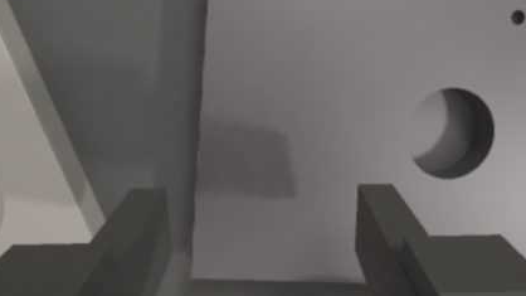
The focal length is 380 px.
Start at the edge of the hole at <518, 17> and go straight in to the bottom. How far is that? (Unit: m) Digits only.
0.004
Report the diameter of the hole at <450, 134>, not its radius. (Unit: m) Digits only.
0.037
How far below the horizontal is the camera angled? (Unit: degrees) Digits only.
79
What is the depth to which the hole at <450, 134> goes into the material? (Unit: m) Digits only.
0.013
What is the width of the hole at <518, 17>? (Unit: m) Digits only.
0.006
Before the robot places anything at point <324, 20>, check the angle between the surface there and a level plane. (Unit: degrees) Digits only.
0
